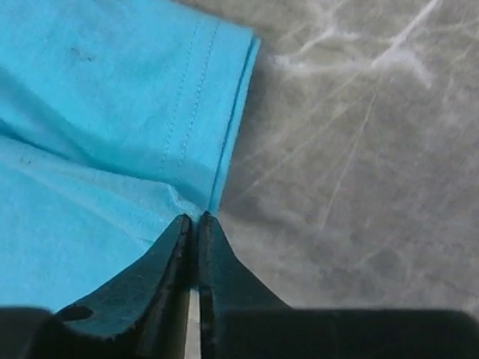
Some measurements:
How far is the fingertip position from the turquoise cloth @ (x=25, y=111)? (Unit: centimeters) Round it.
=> about 8 centimetres
